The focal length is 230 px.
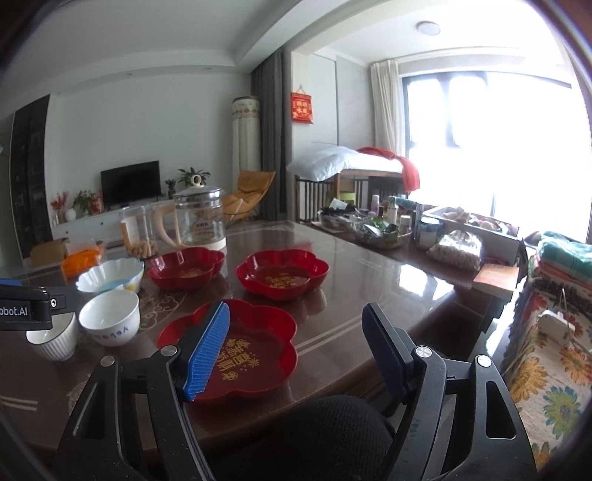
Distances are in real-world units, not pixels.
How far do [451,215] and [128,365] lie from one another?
110.7 centimetres

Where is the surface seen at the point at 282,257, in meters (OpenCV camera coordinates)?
(-0.023, 0.029, 0.519)

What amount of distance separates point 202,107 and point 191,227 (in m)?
2.857

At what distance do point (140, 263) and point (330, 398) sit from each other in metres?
0.457

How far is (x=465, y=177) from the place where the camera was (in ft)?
7.334

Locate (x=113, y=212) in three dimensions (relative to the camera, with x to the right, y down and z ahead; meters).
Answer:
(-2.226, -0.394, 2.168)

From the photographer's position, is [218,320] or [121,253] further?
[121,253]

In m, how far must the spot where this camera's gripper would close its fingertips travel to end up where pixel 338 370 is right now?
0.174

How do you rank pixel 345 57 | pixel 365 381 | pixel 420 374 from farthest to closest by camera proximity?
pixel 345 57
pixel 365 381
pixel 420 374

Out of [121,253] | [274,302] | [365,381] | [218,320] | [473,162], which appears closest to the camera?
[218,320]

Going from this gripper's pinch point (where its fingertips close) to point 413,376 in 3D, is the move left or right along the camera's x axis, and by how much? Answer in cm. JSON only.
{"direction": "right", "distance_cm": 4.2}

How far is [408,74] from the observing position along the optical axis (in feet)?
7.470

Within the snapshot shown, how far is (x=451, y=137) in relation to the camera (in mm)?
2229

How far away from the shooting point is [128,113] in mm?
2052

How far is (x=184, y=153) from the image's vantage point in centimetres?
262.7

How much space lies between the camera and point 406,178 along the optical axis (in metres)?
2.455

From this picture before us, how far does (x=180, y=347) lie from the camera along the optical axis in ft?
0.248

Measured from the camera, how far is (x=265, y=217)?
9.697ft

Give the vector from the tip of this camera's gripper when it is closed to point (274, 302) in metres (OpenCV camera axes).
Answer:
(-0.033, 0.065, 0.262)

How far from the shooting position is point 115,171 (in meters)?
2.158

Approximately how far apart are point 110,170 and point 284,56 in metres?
2.649

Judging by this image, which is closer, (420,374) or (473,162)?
(420,374)

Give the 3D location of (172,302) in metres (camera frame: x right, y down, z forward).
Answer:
(-0.227, 0.110, 0.380)

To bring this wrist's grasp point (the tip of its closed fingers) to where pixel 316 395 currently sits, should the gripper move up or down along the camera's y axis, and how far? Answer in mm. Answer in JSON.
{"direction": "down", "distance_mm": 130}

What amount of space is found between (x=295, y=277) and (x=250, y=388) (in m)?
0.277

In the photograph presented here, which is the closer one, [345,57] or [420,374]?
[420,374]

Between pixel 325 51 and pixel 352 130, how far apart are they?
49.69 inches
